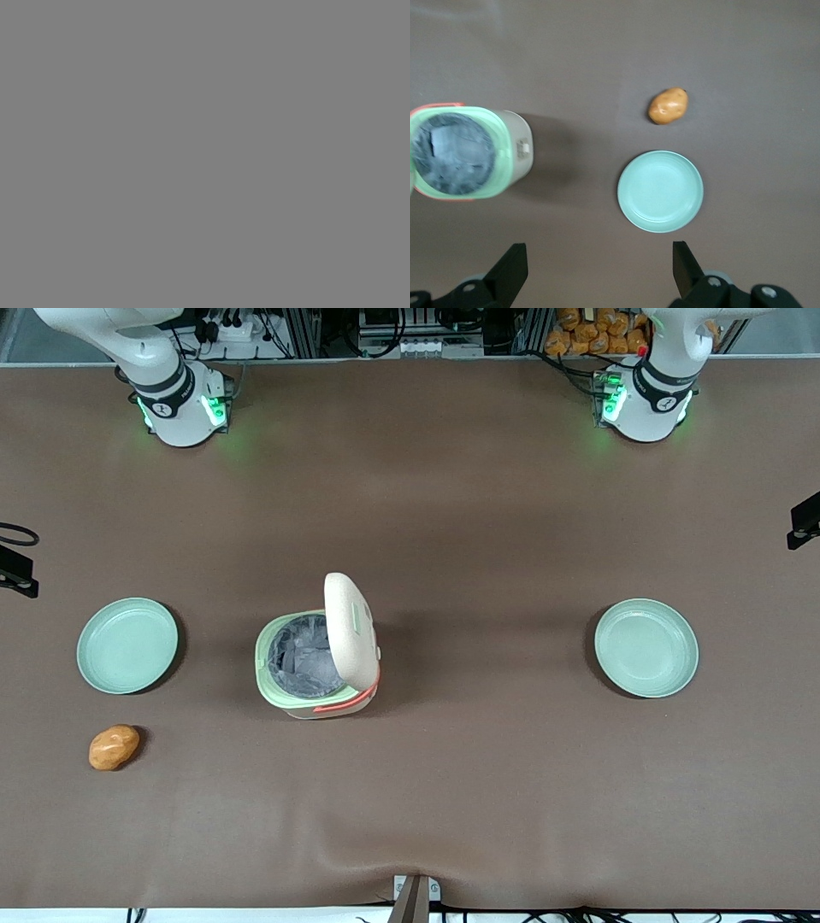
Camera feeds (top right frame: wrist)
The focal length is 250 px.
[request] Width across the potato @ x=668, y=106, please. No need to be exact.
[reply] 9 cm
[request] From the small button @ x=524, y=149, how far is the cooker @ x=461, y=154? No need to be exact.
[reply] 12 cm
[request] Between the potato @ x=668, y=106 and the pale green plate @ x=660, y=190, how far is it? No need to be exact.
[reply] 20 cm
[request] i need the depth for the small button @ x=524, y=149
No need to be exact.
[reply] 50 cm
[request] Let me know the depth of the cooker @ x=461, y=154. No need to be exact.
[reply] 41 cm
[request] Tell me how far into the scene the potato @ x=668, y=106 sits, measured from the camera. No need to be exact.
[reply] 52 cm
